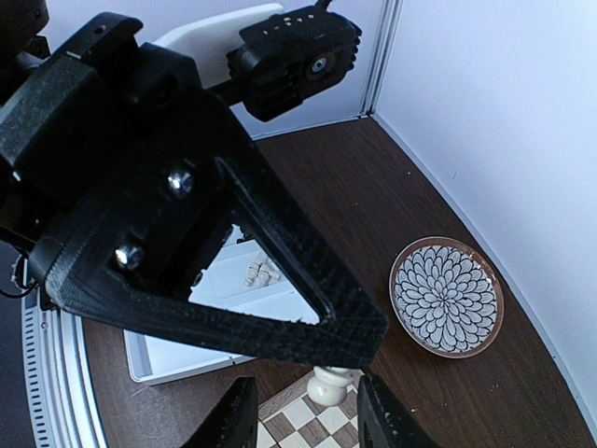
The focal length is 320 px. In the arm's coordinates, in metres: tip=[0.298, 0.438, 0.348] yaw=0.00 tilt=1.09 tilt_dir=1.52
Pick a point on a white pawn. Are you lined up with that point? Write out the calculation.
White pawn: pixel (328, 385)
Going straight down, the gripper lands at: (308, 391)
Error right in the image ≈ 0.003 m
Error up in the image ≈ -0.001 m
Image right, in the arm's axes = (cos(yaw), sin(yaw)) = (cos(0.00), sin(0.00)) = (1.000, 0.000)
Image up, in the arm's axes = (-sin(yaw), cos(yaw)) = (0.000, 1.000)
Move = error right × image right + error up × image up = 0.003 × (1.000, 0.000) + (-0.001) × (0.000, 1.000) = (0.003, -0.001) m
New position = tip + move = (0.298, 0.438) + (0.003, -0.001) = (0.301, 0.437) m
Length of the move = √(0.003² + (-0.001)²) = 0.003 m
Lined up (within 0.02 m)? 0.003 < 0.02, so yes
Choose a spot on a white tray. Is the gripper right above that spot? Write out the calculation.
White tray: pixel (159, 361)
Going straight down, the gripper lands at: (308, 391)
Error right in the image ≈ -0.174 m
Error up in the image ≈ 0.071 m
Image right, in the arm's axes = (cos(yaw), sin(yaw)) = (cos(0.00), sin(0.00)) = (1.000, 0.000)
Image up, in the arm's axes = (-sin(yaw), cos(yaw)) = (0.000, 1.000)
Move = error right × image right + error up × image up = -0.174 × (1.000, 0.000) + 0.071 × (0.000, 1.000) = (-0.174, 0.071) m
New position = tip + move = (0.298, 0.438) + (-0.174, 0.071) = (0.124, 0.509) m
Length of the move = √((-0.174)² + 0.071²) = 0.188 m
Lined up (within 0.02 m)? 0.188 ≥ 0.02, so no
